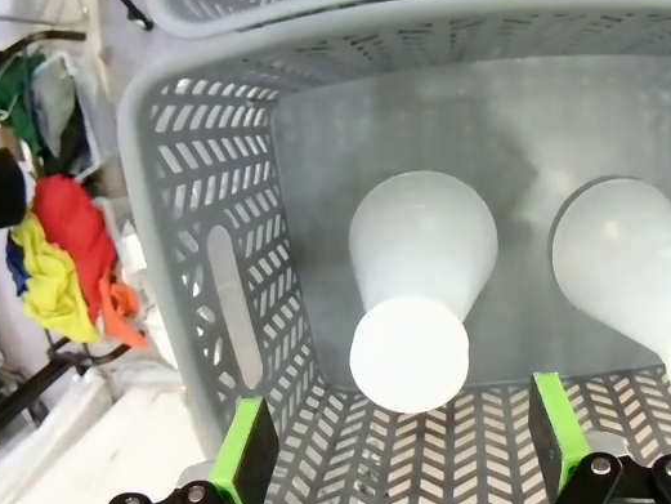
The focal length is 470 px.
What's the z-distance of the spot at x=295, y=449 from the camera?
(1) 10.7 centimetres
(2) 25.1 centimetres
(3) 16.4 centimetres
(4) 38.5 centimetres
2
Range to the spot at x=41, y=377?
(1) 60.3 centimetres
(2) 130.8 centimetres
2
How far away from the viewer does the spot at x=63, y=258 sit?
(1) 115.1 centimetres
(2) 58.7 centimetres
1
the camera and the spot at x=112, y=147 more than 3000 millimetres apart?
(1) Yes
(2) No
2
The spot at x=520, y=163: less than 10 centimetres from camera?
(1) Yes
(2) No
2
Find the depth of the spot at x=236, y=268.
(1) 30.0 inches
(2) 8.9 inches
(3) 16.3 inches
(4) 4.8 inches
2
